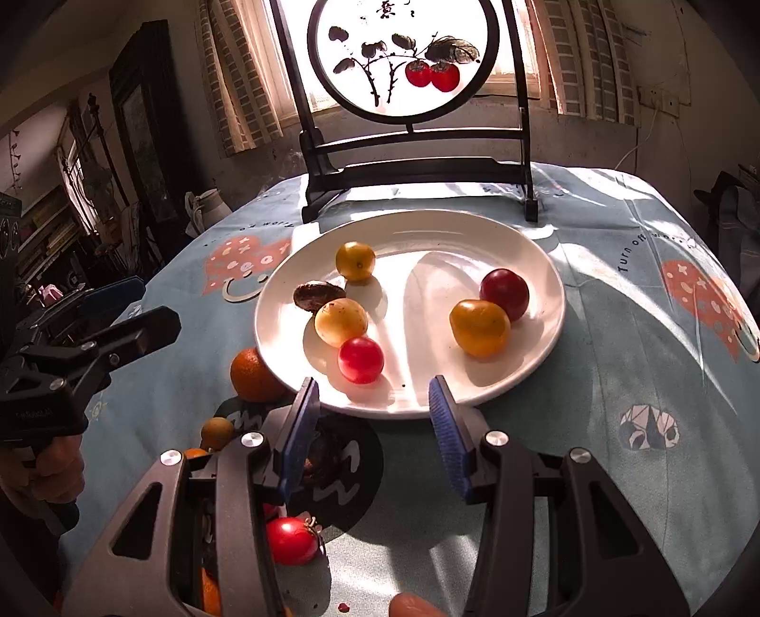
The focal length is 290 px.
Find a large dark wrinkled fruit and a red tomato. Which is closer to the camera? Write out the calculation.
Large dark wrinkled fruit: pixel (309, 296), depth: about 24.1 cm
Red tomato: pixel (360, 356), depth: about 18.1 cm
Compare the depths: 18.1 < 24.1
Closer: red tomato
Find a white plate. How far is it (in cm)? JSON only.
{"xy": [433, 256], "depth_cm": 29.7}
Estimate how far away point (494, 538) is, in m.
0.044
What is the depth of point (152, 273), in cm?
155.7
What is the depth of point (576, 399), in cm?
15.1
